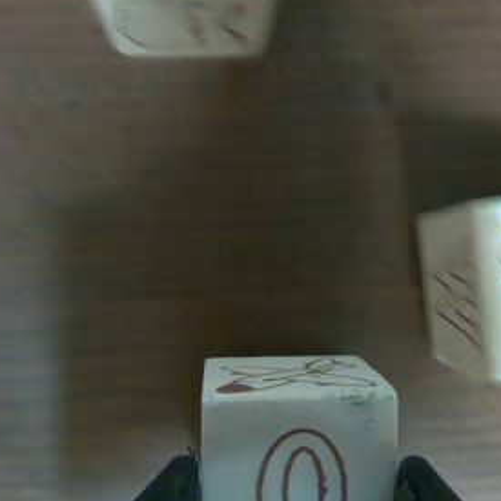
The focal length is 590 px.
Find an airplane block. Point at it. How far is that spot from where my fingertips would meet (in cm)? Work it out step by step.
Where the fingertips would meet: pixel (289, 489), depth ≈ 9.5 cm
Airplane block: pixel (184, 2), depth ≈ 9.5 cm
Forward = object depth − fingertip depth = 9.5 − 9.5 = 0.0 cm
Right of the fingertips ≈ -1.7 cm
Down from the fingertips ≈ -7.9 cm
Distance = √(forward² + right² + down²) = √(0.0² + (-1.7)² + (-7.9)²) = 8.1 cm
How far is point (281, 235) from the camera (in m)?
0.12
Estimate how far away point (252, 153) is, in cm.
12.2
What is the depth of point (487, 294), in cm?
9.8
